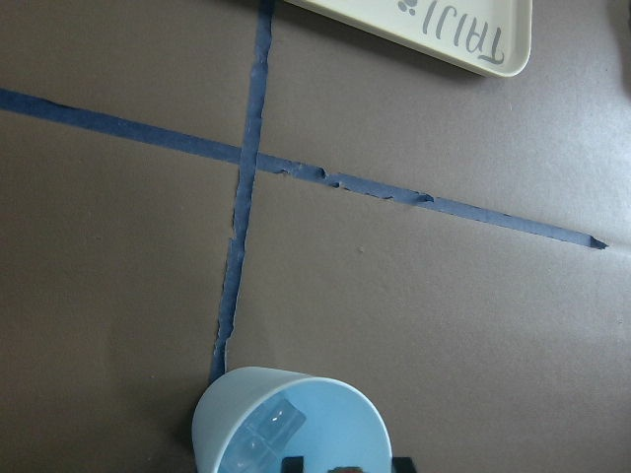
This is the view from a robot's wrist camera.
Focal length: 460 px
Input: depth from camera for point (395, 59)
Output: about 12.2 inches
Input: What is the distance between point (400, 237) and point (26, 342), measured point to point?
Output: about 8.5 inches
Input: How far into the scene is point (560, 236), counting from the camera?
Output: about 14.6 inches
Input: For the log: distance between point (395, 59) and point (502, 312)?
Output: about 7.7 inches
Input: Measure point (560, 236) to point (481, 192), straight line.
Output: about 3.5 inches
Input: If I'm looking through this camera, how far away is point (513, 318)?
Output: about 13.4 inches
